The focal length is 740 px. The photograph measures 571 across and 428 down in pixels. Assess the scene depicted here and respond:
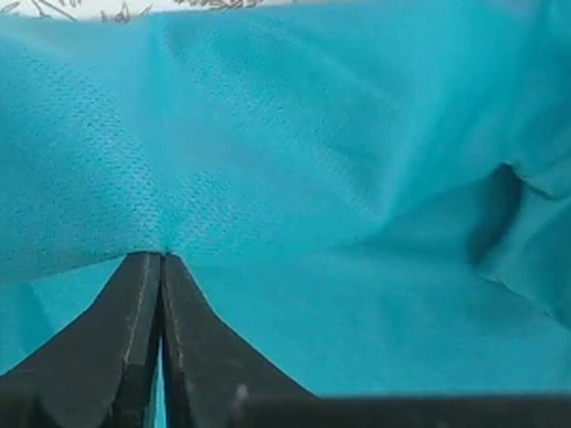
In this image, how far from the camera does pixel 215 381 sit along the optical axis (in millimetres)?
82

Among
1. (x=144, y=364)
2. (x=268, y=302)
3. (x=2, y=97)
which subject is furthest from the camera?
(x=268, y=302)

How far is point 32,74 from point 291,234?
0.297ft

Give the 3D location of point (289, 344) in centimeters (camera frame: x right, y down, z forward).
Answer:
(0.1, 5.0, 29.2)

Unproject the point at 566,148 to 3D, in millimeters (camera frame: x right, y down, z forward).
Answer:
(108, -26, 308)

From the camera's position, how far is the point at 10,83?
0.178m

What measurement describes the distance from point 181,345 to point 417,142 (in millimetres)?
167

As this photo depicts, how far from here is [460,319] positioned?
333 mm

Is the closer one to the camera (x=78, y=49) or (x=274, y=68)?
(x=78, y=49)

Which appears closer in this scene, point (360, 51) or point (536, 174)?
point (360, 51)

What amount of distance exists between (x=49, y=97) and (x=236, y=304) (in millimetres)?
122

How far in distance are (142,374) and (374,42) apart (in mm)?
169

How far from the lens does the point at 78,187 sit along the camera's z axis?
188mm

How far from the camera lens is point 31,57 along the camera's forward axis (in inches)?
7.07

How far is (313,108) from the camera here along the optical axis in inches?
8.88

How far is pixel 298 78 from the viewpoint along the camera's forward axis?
0.729ft

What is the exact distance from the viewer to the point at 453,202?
312 millimetres

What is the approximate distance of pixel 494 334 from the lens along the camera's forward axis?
342 millimetres

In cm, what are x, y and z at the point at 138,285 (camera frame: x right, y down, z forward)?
(-2.4, 1.2, 11.8)

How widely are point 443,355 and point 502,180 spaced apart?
7.8 centimetres

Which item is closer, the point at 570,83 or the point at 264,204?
the point at 264,204

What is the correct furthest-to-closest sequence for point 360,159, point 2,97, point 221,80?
1. point 360,159
2. point 221,80
3. point 2,97

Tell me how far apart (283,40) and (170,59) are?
0.116ft
